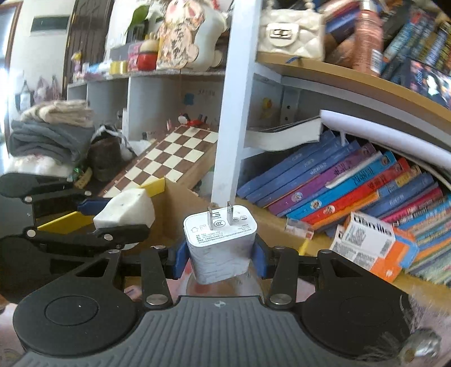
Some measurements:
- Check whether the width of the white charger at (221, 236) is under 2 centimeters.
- no
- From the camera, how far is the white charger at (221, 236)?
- 11.3 centimeters
